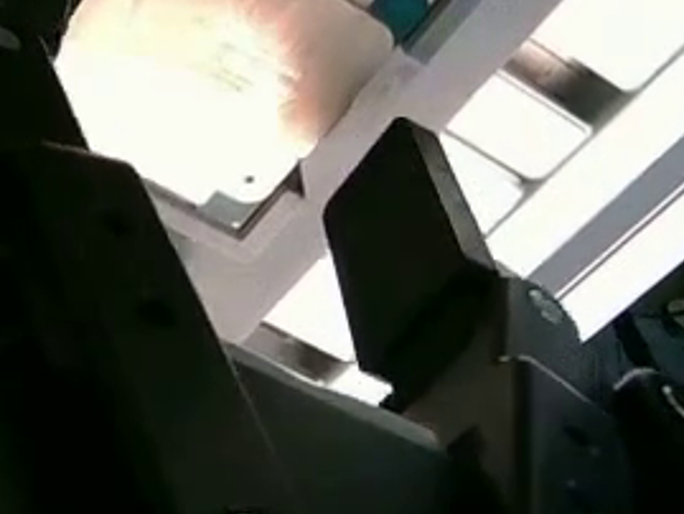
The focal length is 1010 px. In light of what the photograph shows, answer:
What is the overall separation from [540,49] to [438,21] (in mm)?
35

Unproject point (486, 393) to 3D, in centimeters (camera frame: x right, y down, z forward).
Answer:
(1.4, 1.4, 11.0)

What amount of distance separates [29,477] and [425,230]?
0.077 meters

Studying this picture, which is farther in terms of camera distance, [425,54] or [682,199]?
[682,199]

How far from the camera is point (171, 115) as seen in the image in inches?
6.00

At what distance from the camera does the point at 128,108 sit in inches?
5.93

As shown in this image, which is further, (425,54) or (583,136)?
(583,136)

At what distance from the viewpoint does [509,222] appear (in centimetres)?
20.3

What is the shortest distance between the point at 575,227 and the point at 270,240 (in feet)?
0.214

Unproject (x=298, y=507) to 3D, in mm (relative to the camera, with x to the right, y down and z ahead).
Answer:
(-3, 18, 74)

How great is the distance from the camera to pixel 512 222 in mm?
203

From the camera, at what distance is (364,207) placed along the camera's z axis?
152 millimetres

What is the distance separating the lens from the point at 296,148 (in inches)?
6.25

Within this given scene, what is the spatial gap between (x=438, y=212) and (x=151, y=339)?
0.066 metres

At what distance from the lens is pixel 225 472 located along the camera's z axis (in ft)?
0.238

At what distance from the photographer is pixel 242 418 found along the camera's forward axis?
0.258ft

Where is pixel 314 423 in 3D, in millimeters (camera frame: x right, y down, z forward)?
(-3, 14, 91)

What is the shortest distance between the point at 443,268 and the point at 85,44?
0.060 meters

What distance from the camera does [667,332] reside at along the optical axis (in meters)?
1.355
